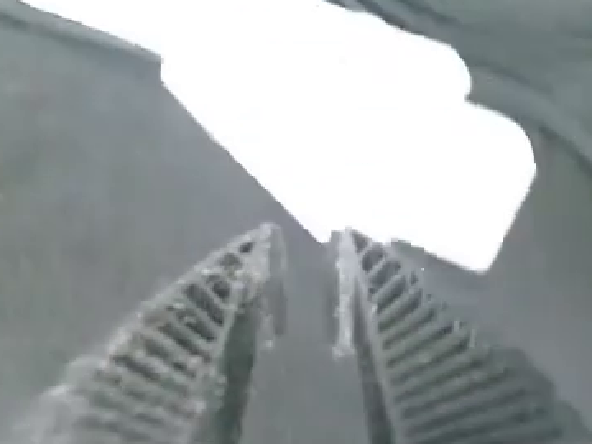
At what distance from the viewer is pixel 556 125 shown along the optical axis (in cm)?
18.5

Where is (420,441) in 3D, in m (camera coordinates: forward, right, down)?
(0.084, 0.014, 0.024)

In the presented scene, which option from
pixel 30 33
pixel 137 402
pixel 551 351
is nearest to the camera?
pixel 137 402

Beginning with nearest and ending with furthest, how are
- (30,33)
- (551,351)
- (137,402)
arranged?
(137,402)
(30,33)
(551,351)

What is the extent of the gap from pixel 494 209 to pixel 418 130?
1.14 inches

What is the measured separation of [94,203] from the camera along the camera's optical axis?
0.610 feet

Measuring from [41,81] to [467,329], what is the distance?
0.123 m

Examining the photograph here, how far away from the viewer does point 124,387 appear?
95 mm

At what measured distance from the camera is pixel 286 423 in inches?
8.03

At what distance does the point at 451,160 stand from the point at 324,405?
0.073 meters

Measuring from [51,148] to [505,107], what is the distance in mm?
112

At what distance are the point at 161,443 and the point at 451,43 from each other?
4.96 inches

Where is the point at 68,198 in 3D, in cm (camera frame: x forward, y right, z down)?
(18.5, -5.5, -0.6)

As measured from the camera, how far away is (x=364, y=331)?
105mm

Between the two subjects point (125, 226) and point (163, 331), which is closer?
point (163, 331)

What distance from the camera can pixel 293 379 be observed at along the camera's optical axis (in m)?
0.201

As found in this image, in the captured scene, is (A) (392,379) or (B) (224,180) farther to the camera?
(B) (224,180)

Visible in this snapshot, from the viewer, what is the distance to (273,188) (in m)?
0.185

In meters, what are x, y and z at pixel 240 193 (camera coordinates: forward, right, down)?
(0.186, -0.014, -0.007)

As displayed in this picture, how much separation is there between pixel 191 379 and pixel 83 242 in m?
0.101

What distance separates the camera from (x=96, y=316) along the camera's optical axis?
19.4 centimetres

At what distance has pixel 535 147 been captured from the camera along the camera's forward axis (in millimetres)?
186

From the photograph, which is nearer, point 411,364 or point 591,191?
point 411,364
